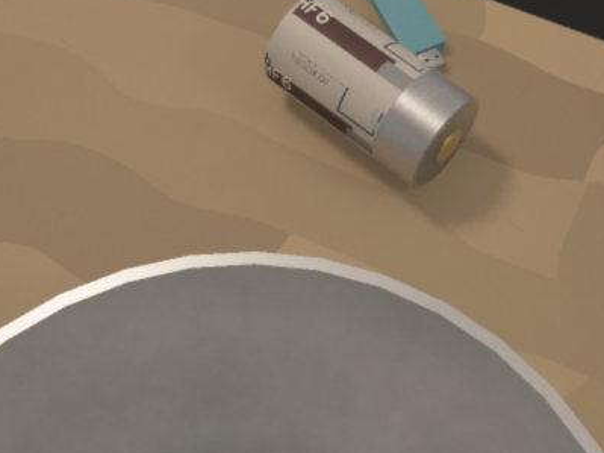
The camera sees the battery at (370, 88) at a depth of 10.1 inches.
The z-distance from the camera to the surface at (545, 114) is 11.3 inches.
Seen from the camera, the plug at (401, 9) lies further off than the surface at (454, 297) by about 1.6 inches.
